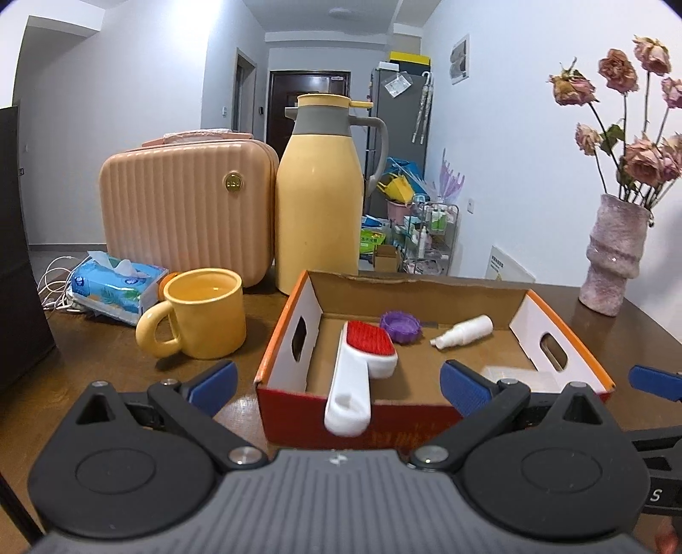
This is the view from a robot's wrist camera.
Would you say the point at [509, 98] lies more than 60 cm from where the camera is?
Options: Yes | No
Yes
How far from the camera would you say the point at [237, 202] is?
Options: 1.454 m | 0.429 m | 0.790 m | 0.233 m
0.429 m
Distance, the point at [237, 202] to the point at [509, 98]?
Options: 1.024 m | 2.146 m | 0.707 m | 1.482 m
1.482 m
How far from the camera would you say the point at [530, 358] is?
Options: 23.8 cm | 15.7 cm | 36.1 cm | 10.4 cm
36.1 cm
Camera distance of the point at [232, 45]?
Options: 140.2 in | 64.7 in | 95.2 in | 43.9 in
95.2 in
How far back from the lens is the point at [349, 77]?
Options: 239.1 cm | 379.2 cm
379.2 cm
